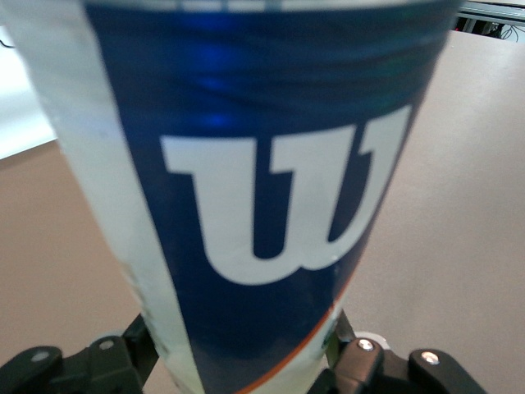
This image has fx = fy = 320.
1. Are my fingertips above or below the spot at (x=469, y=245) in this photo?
below
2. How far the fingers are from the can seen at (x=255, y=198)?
4.8 in
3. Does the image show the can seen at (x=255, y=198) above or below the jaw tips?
above
